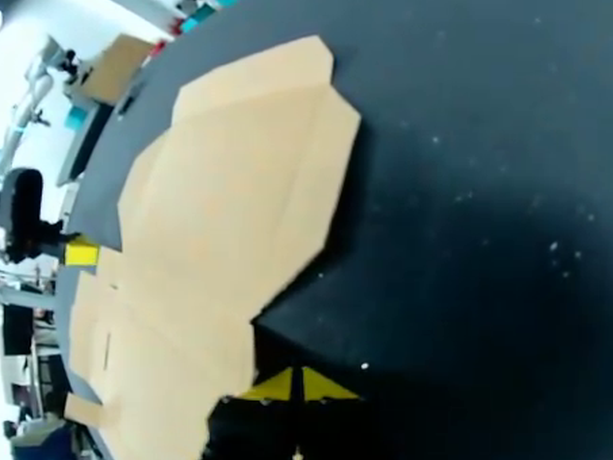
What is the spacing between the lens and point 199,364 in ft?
0.465

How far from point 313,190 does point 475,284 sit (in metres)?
0.077

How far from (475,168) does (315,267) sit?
80 millimetres

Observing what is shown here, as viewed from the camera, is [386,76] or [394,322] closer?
[394,322]

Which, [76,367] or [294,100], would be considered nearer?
[294,100]

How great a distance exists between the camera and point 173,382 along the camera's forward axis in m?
0.151

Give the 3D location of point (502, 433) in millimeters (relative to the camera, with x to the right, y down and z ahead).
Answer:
(70, 67, 61)

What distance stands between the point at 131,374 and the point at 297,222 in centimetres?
19.8

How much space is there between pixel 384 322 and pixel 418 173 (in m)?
0.061

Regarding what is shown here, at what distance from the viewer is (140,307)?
0.196m

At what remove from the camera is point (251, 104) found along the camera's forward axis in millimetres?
188

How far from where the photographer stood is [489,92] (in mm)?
100

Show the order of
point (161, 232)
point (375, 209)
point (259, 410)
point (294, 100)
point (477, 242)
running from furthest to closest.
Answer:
1. point (161, 232)
2. point (294, 100)
3. point (375, 209)
4. point (477, 242)
5. point (259, 410)

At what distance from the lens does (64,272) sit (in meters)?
0.447

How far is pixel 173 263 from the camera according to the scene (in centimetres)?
18.1

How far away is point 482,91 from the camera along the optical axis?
0.102 metres

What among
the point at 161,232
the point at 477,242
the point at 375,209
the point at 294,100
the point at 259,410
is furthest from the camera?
the point at 161,232

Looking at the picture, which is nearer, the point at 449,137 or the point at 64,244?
the point at 449,137

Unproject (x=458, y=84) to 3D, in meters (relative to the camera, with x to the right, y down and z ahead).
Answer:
(0.073, -0.072, 0.110)

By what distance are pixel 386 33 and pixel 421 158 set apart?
0.333 ft

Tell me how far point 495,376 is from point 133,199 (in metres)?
0.309

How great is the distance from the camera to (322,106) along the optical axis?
14.7cm

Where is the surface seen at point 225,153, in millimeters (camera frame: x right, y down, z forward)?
(-55, -53, 184)
